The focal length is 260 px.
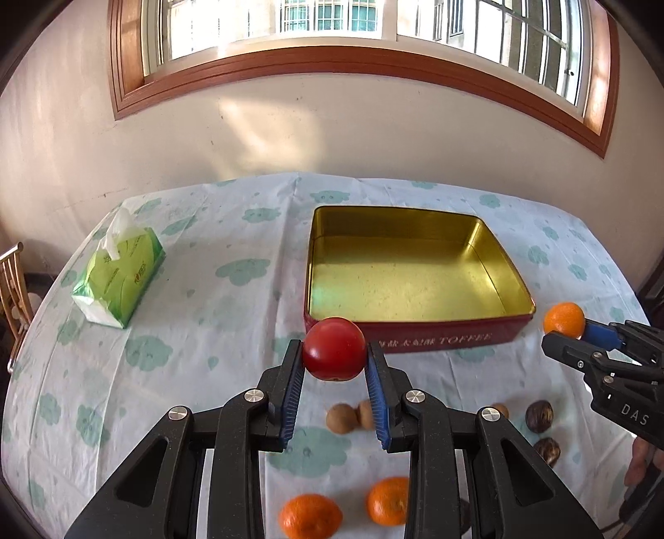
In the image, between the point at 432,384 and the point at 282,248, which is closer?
the point at 432,384

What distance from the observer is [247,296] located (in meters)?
0.271

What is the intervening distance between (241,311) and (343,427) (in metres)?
0.157

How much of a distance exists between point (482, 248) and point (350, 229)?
189 mm

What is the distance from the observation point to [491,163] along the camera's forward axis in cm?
53.3

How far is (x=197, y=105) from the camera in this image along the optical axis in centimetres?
45.5

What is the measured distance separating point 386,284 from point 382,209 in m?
0.101

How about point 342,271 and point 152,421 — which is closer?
point 152,421

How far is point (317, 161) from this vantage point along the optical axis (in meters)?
0.579

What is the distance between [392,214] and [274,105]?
0.410m

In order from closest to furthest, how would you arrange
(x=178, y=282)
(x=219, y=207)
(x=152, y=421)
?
(x=152, y=421), (x=178, y=282), (x=219, y=207)

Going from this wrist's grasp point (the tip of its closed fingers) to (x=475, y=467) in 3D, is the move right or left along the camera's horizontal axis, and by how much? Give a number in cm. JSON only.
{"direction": "right", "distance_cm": 4.1}

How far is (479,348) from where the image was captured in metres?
0.229

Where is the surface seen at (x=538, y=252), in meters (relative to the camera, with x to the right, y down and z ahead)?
(0.361, -0.050, 0.344)

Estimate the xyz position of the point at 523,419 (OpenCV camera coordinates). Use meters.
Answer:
(0.185, 0.135, 0.169)

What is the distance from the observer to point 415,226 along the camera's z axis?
1.101ft

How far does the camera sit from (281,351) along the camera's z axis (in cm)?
22.7

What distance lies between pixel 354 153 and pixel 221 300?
1.555ft

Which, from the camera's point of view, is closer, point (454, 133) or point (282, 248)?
point (282, 248)

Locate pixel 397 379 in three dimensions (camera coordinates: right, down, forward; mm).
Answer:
(24, 37, 88)

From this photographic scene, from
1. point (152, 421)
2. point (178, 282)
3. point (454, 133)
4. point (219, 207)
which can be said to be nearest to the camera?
point (152, 421)

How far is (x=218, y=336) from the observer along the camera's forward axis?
0.234 metres

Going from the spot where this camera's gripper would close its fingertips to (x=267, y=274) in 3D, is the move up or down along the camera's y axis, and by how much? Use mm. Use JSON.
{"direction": "up", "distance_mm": 42}

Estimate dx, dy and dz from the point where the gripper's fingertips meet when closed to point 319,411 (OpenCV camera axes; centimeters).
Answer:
(-1.1, 7.3, 5.9)

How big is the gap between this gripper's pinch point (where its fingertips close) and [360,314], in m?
0.131

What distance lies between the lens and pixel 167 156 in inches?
21.54

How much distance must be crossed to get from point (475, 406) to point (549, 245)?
391mm
